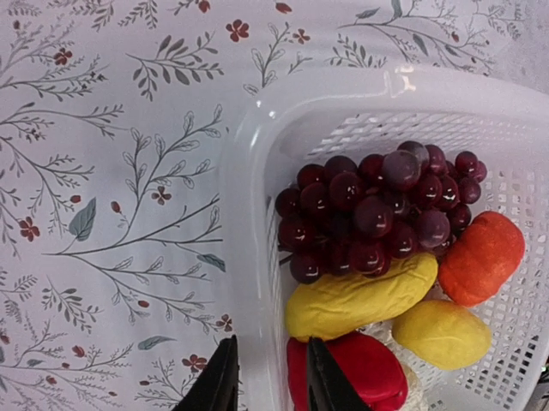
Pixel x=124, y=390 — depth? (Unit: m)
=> about 0.191 metres
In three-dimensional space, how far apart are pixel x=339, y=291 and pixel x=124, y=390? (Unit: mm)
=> about 198 millimetres
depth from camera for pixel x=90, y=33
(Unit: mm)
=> about 155 millimetres
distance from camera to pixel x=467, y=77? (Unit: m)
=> about 0.100 metres
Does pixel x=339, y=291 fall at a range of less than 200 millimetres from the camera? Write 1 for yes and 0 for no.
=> 1
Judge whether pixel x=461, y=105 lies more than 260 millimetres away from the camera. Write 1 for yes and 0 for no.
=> 0
